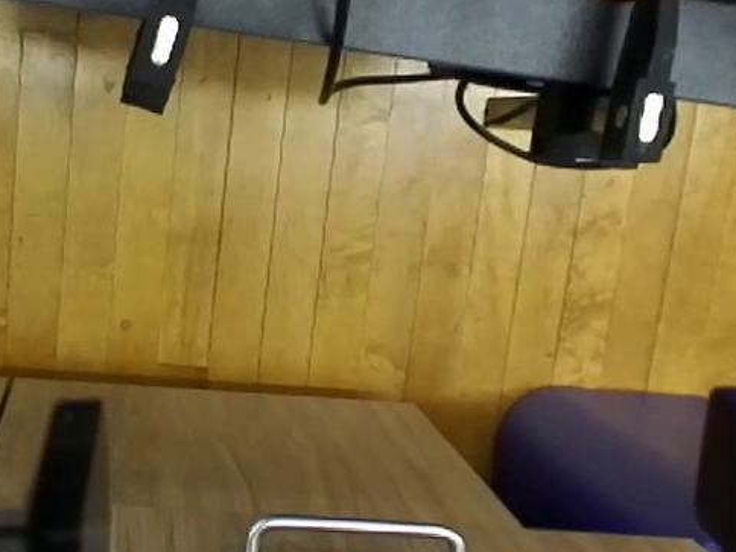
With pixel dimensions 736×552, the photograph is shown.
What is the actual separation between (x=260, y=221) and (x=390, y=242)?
0.146 m

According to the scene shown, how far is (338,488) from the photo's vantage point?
0.908 meters

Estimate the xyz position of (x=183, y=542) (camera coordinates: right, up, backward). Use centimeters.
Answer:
(-13.0, -18.8, -76.9)

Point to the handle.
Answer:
[355, 526]

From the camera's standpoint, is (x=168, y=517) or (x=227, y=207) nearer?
(x=168, y=517)

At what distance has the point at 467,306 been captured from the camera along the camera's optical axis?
4.188 feet

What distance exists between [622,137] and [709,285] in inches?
35.51

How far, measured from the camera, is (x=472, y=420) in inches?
50.94

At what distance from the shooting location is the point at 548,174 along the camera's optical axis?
1.284 m

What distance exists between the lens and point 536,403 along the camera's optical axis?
4.041ft

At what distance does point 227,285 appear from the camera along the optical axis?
120.3 centimetres

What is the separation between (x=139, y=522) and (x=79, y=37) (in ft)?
1.896

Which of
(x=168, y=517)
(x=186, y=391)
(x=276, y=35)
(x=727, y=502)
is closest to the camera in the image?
(x=727, y=502)

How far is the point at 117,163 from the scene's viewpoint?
1.164 metres

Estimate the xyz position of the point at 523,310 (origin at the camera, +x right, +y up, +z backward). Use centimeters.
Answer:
(17.0, -4.1, -129.3)

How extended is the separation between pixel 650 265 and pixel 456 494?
49.8 centimetres

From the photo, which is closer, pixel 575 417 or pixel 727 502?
pixel 727 502

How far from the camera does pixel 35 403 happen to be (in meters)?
1.031
